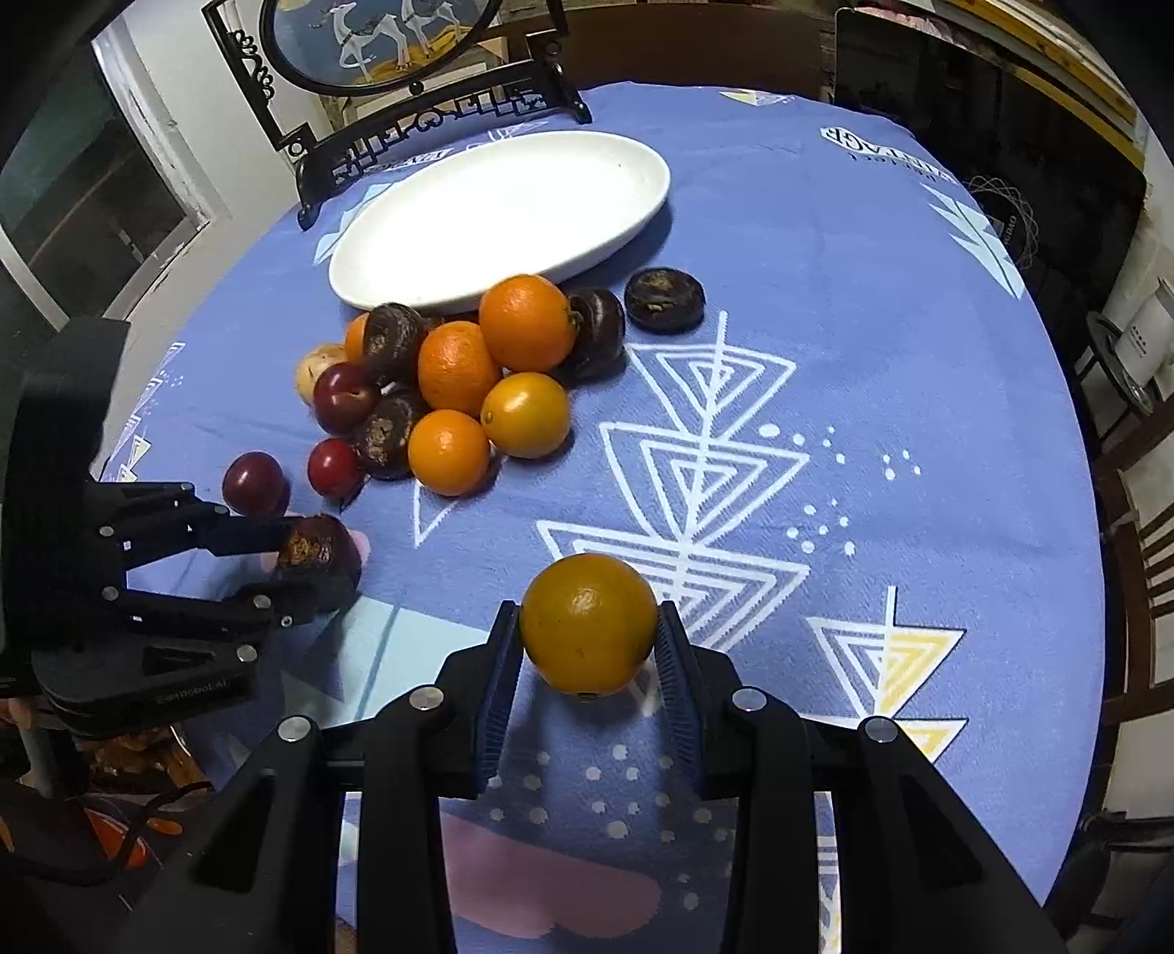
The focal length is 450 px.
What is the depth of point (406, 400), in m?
0.200
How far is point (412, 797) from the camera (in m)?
0.050
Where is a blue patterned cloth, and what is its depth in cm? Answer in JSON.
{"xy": [844, 331], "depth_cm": 19.9}
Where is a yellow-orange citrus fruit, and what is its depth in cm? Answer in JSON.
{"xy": [589, 624], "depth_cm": 9.8}
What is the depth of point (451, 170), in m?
0.318
